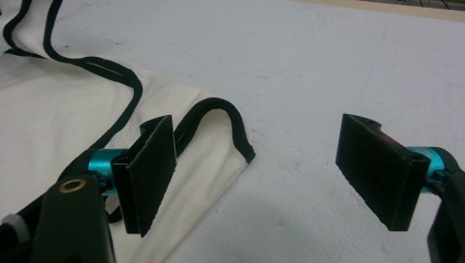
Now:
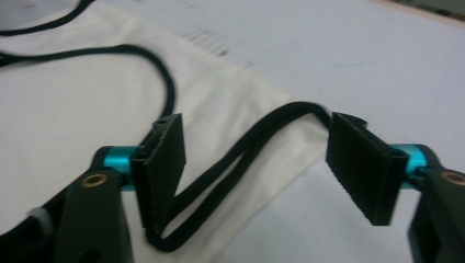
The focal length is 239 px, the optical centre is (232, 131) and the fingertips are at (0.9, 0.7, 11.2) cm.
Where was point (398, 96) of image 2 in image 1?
[322, 99]
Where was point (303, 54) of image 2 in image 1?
[227, 71]
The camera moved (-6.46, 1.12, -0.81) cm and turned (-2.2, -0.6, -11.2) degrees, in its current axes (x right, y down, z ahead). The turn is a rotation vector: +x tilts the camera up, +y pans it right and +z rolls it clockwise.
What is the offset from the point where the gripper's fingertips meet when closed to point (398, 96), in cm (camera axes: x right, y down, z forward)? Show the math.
Match in image 1: (322, 99)
Lens distortion: small
With the camera's turn undone = (322, 99) rotated by (2.2, 0.6, 11.2) degrees = (331, 108)
Disparity in x = 331 − 398 = -67 px
Pixels from centre = 331 − 232 = 99 px
Depth = (focal length × move right − pixels from centre × move ahead) ÷ disparity = (239 × (-6.46) − 99 × (-0.81)) ÷ (-67) = (-1543.94 − (-80.19)) ÷ (-67) = -1463.75 ÷ (-67) = 21.8 cm
Right of the camera ≈ 15.3 cm
Down from the camera ≈ -3.2 cm
From the fingertips = (right, down, depth) − fingertips = (15.3, -3.2, 21.8) − (0.9, 0.7, 11.2) = (14.4, -3.9, 10.6) cm
Between the fingers? no
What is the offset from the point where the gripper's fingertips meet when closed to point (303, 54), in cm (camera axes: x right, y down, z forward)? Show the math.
Match in image 1: (227, 71)
Lens distortion: small
With the camera's turn undone = (227, 71) rotated by (2.2, 0.6, 11.2) degrees = (242, 62)
Disparity in x = 242 − 303 = -61 px
Pixels from centre = 242 − 232 = 10 px
Depth = (focal length × move right − pixels from centre × move ahead) ÷ disparity = (239 × (-6.46) − 10 × (-0.81)) ÷ (-61) = (-1543.94 − (-8.1)) ÷ (-61) = -1535.84 ÷ (-61) = 25.2 cm
Right of the camera = (x − centre x) × depth ÷ focal length = (303 − 232) × 25.2 ÷ 239 = 7.5 cm
Down from the camera = (y − centre y) × depth ÷ focal length = (54 − 131) × 25.2 ÷ 239 = -8.1 cm
From the fingertips = (right, down, depth) − fingertips = (7.5, -8.1, 25.2) − (0.9, 0.7, 11.2) = (6.6, -8.8, 14.0) cm
Between the fingers? no
